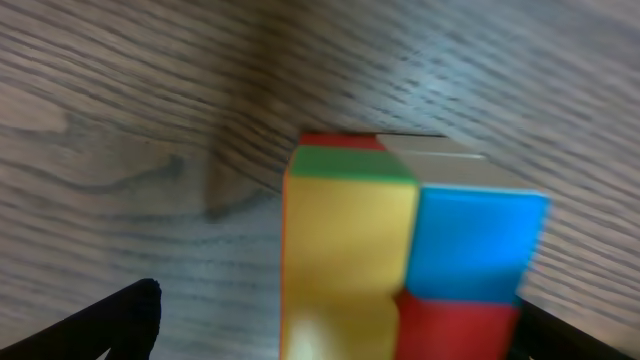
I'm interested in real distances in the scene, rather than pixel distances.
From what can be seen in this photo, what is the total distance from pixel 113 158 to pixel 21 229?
0.158 feet

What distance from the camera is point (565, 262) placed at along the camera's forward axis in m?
0.122

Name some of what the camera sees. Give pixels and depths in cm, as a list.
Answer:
- cube (401, 249): 6.3 cm

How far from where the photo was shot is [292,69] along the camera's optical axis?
3.97 inches

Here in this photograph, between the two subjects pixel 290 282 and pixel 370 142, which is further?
pixel 370 142

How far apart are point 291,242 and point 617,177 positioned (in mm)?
120

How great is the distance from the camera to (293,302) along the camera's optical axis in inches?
2.63

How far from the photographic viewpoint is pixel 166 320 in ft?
0.431

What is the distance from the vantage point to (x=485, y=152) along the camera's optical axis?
0.109 metres

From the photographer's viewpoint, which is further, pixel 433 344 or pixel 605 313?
pixel 605 313

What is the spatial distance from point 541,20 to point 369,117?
2.28 inches

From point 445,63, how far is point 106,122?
11.1 cm

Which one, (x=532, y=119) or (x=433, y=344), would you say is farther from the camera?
(x=532, y=119)

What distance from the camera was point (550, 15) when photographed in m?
0.096

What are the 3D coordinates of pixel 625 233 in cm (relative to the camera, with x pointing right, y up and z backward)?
(11.2, -1.9, -11.8)

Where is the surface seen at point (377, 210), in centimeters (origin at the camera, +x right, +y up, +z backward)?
(1.1, -0.5, -6.0)

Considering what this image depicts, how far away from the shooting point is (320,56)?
0.100 metres

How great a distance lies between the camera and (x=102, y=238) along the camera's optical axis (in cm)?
12.0
